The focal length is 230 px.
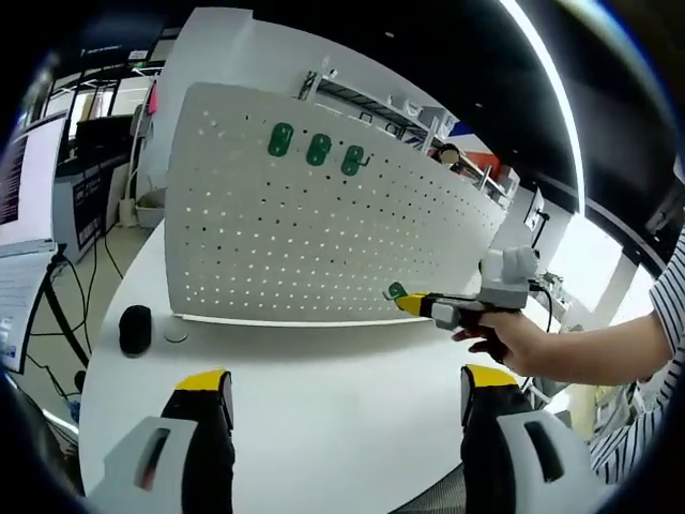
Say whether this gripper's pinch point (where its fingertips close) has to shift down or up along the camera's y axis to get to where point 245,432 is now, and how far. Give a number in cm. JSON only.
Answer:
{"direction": "down", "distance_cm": 16.8}

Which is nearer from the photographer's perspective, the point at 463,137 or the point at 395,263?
the point at 395,263

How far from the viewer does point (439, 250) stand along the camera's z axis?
46.2cm

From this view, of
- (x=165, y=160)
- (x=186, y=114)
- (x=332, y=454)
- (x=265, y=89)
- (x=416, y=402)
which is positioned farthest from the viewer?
(x=265, y=89)

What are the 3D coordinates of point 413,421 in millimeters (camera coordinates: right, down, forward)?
(119, 267, 309)

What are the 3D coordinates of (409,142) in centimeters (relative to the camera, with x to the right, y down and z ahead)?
(96.0, -180.8, 290.1)

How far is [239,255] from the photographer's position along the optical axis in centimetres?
30.8

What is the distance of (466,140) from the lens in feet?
10.85

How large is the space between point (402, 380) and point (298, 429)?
227mm

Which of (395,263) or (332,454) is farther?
(395,263)

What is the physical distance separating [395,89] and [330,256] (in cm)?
319.0

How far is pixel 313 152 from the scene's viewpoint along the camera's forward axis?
0.879 feet

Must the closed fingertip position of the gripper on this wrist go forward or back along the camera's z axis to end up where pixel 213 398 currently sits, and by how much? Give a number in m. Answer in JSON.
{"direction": "back", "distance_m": 0.053}

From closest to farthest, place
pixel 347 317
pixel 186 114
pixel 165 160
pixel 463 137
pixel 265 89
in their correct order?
pixel 186 114, pixel 347 317, pixel 165 160, pixel 265 89, pixel 463 137

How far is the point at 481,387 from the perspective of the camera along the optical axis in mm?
73

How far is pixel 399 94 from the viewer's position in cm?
241.9

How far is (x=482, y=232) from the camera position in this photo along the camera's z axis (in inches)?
19.49

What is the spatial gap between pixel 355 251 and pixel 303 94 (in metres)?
2.61

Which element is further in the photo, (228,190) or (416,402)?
(416,402)

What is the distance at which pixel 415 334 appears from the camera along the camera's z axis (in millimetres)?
535

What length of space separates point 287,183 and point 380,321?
38.2 centimetres

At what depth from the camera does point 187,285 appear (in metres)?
0.30

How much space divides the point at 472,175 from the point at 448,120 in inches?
55.27

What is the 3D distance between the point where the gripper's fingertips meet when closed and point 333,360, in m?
0.29

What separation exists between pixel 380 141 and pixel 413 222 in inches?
6.39

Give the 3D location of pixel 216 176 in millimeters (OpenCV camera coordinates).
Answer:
(-161, -113, 237)

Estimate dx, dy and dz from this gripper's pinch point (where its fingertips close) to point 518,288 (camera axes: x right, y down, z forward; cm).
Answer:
(20.0, -2.4, 7.6)
